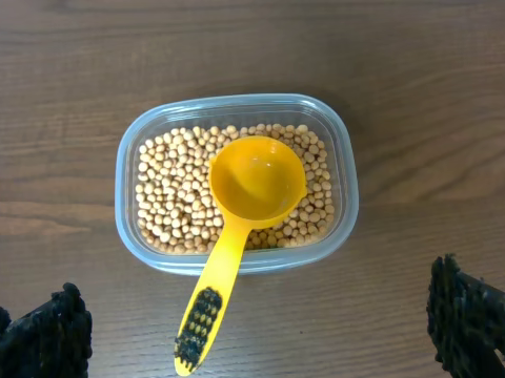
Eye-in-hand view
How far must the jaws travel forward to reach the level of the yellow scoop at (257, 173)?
154 millimeters.

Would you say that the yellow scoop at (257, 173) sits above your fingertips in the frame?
Yep.

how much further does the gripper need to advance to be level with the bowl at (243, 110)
174 millimeters.

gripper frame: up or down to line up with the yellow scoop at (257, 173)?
Down.

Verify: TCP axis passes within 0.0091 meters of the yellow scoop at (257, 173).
Nope.

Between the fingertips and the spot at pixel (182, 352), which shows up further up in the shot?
The fingertips.

